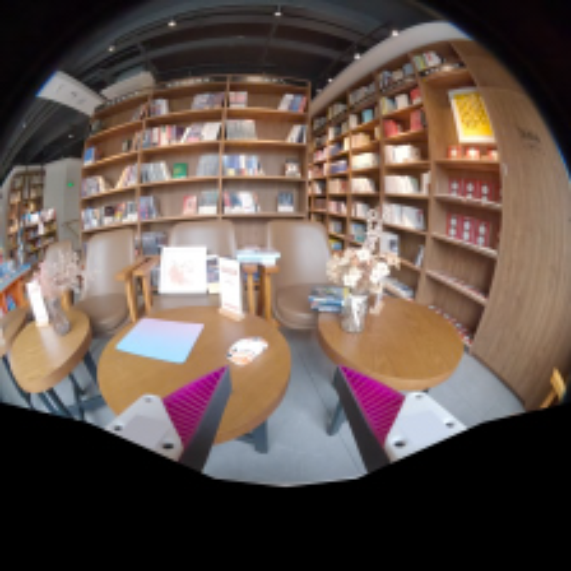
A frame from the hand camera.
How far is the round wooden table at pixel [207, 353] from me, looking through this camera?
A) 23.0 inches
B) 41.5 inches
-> A) 23.0 inches
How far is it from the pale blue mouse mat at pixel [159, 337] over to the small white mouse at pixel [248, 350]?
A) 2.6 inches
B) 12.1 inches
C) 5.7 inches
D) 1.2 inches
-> B) 12.1 inches
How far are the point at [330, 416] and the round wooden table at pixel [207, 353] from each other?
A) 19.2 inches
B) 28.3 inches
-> B) 28.3 inches
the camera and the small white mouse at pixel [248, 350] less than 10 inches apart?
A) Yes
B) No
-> B) No
